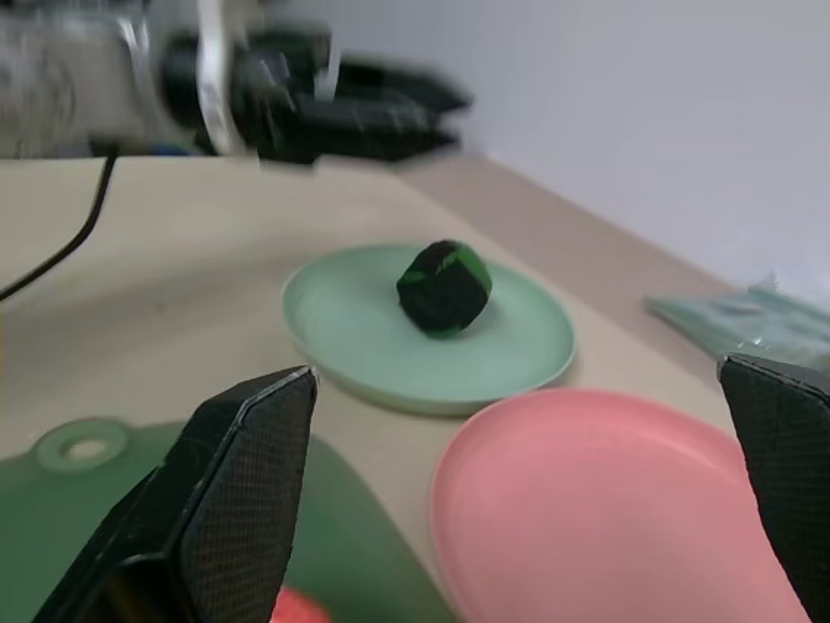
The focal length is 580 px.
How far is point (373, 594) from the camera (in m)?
0.225
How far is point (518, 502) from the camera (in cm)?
27.6
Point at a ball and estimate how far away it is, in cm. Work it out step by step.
Location: (446, 288)
Opposite edges: (411, 321), (476, 256)
Apparent size = sqrt((476 - 411)^2 + (321 - 256)^2) = 92 px
True size ≈ 6.2 cm
Depth = focal length * true size / apparent size = 580 * 6.2 / 92 = 39.1 cm
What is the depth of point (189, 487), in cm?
6.2
